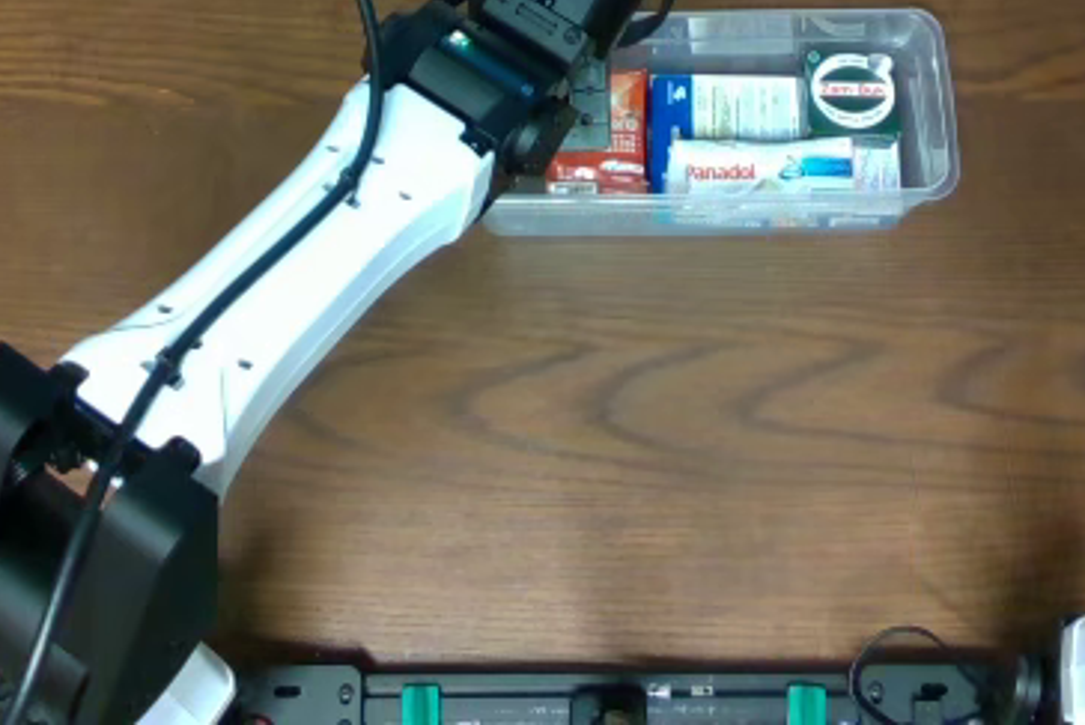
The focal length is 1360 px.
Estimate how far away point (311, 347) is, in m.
0.490
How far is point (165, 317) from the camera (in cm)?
46.1
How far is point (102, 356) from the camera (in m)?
0.446
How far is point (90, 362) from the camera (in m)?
0.444
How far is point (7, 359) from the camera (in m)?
0.436
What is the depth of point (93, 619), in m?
0.433
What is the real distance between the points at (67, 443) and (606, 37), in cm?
29.7
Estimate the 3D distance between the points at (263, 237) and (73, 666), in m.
0.156
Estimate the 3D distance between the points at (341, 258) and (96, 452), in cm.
10.6
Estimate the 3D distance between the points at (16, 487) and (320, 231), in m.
0.138
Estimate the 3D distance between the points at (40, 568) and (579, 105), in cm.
37.8
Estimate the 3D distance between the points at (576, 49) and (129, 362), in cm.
24.8
